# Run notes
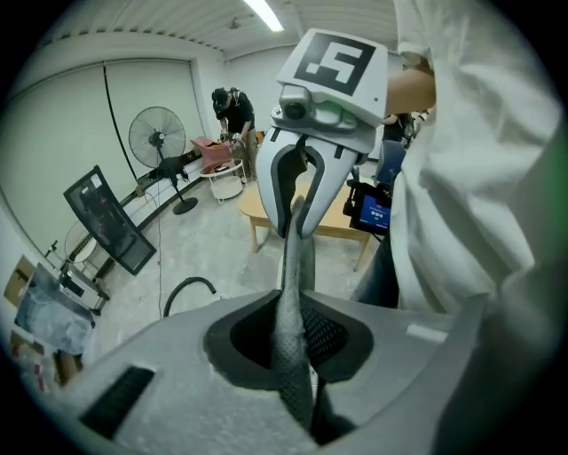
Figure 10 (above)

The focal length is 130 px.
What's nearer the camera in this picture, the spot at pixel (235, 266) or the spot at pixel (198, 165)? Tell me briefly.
The spot at pixel (235, 266) sits closer.

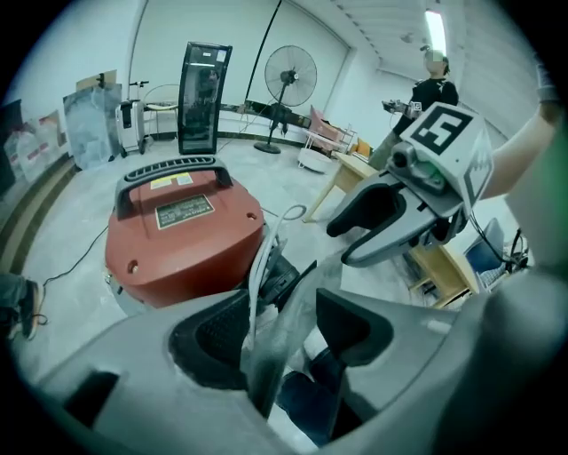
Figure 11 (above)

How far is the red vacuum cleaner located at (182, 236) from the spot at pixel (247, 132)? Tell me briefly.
Somewhere around 98.3 in.

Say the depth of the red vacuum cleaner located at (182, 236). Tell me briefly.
4.1 in.

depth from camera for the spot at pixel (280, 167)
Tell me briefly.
That's 59.5 in.

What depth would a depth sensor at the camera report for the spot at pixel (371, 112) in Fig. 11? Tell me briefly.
Close to 96.3 in.

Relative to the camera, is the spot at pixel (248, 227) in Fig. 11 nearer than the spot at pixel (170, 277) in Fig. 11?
Nope

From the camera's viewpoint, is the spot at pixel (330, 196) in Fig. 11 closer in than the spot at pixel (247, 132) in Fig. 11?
Yep

